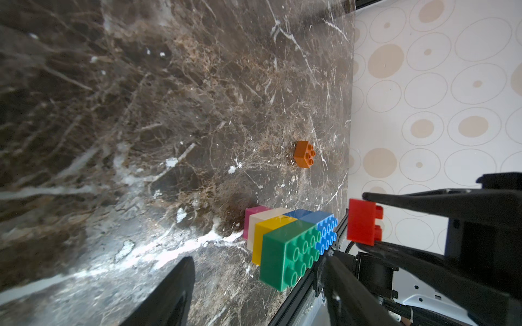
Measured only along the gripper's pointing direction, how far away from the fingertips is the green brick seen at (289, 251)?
Estimated 2.5 cm.
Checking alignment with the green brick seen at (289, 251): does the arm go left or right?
Looks like right.
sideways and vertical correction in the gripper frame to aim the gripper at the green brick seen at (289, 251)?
Shift 2.1 cm to the right and 2.1 cm down.
